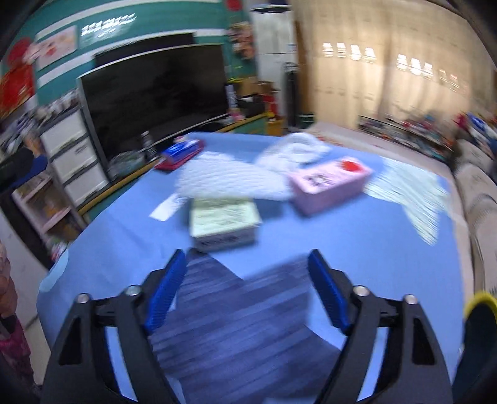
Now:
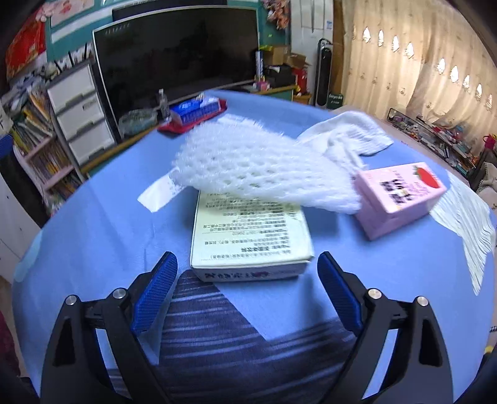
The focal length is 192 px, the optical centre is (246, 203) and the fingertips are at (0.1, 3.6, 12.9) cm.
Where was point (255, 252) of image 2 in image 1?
[227, 224]
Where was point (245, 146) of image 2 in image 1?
[216, 171]
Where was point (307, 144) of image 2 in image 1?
[258, 163]
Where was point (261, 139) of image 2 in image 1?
[225, 166]
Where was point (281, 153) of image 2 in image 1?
[237, 172]
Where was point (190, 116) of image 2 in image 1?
[178, 156]
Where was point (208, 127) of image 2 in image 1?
[193, 162]
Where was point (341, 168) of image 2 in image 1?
[280, 174]
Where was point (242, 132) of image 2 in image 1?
[215, 163]
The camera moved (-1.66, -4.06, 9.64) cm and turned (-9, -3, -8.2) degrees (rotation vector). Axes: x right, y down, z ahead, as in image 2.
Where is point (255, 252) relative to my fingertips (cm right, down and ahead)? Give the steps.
Same point in image 1: (227, 224)
Lens distortion: small
Without the rotation = (227, 224) rotated by (9, 3, 8.2) degrees = (237, 192)
Parallax in y = 192 - 252 = -60 px
Pixels from centre = 192 - 203 = -11 px
Depth = (focal length * move down - pixels from centre * move ahead) / parallax = (192 * (-4.06) - (-11) * 9.64) / (-60) = (-779.52 - (-106.04)) / (-60) = -673.48 / (-60) = 11.2 cm
Right of the camera = (x - centre x) * depth / focal length = (255 - 246) * 11.2 / 192 = 0.5 cm
Down from the camera = (y - centre y) * depth / focal length = (252 - 203) * 11.2 / 192 = 2.9 cm
From the fingertips = (right, down, depth) - fingertips = (0.5, 2.9, 11.2) - (0.1, 3.6, 12.9) = (0.4, -0.7, -1.7) cm
Would closing now pinch that exact spot? maybe
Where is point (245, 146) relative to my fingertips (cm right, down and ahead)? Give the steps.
Same point in image 1: (216, 171)
Lens distortion: small
Without the rotation = (216, 171) rotated by (9, 3, 8.2) degrees = (232, 136)
Parallax in x = 232 - 245 = -13 px
Pixels from centre = 232 - 246 = -14 px
Depth = (focal length * move right - pixels from centre * move ahead) / parallax = (192 * (-1.66) - (-14) * 9.64) / (-13) = (-318.72 - (-134.96)) / (-13) = -183.76 / (-13) = 14.1 cm
Right of the camera = (x - centre x) * depth / focal length = (245 - 246) * 14.1 / 192 = -0.1 cm
Down from the camera = (y - centre y) * depth / focal length = (146 - 203) * 14.1 / 192 = -4.2 cm
From the fingertips = (right, down, depth) - fingertips = (-0.1, -4.2, 14.1) - (0.1, 3.6, 12.9) = (-0.2, -7.8, 1.2) cm
Would closing now pinch that exact spot? no
